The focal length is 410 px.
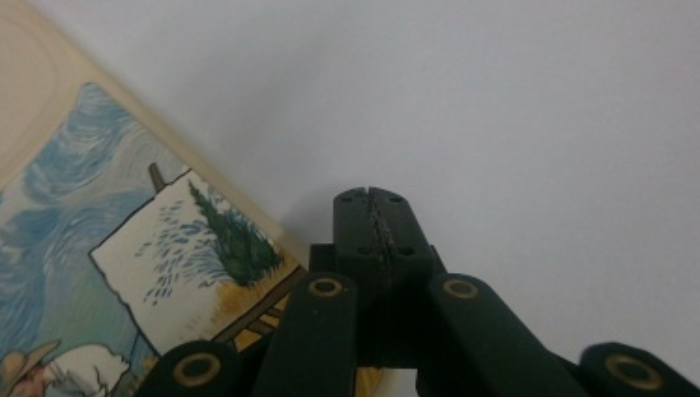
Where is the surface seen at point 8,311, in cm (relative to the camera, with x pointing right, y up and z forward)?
(-9.6, -3.2, 10.9)

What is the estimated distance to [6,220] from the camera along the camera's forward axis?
11.4cm

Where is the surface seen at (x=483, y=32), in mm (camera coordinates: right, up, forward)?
(48, 59, 147)

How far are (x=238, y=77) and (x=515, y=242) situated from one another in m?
0.10

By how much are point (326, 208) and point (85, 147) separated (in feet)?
0.26

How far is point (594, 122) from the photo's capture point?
0.14m

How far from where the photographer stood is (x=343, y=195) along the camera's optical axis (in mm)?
122

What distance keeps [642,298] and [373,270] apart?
0.10 meters

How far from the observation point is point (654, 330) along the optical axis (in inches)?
5.09

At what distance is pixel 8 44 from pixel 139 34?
4.2 centimetres

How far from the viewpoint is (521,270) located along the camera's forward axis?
129 millimetres

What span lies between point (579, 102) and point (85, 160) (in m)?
0.17

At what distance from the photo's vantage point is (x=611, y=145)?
0.14m

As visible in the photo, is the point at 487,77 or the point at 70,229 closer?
the point at 70,229

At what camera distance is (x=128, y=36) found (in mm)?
132

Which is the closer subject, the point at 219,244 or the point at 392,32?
the point at 219,244

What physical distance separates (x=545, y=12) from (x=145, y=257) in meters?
0.16

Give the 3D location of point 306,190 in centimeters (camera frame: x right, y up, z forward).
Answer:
(-1.4, 0.3, 12.7)

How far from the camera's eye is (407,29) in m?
0.14

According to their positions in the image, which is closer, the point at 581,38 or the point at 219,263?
the point at 219,263

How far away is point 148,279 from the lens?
0.379 ft
